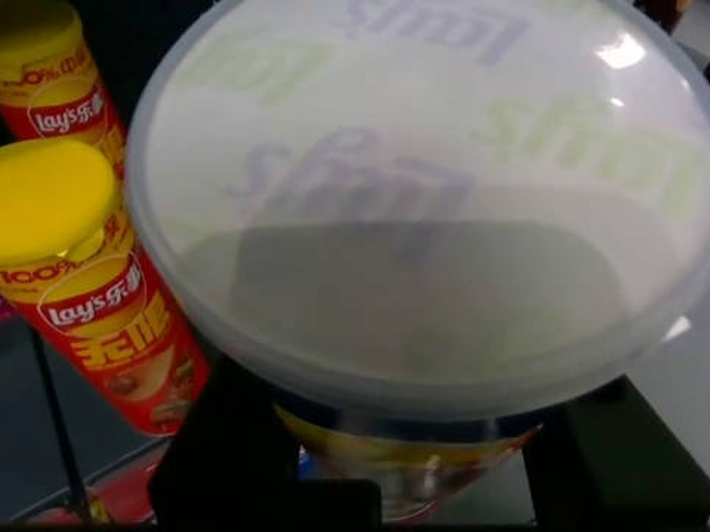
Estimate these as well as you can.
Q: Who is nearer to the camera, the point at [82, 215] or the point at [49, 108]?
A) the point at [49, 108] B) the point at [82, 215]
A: B)
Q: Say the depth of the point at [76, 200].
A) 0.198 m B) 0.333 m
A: A)
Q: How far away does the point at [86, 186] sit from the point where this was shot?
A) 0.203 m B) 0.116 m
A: A)
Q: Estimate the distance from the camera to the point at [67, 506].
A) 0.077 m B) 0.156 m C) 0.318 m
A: C)
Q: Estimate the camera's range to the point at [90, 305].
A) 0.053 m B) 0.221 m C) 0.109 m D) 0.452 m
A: B)
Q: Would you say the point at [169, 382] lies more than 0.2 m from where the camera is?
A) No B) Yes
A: B)
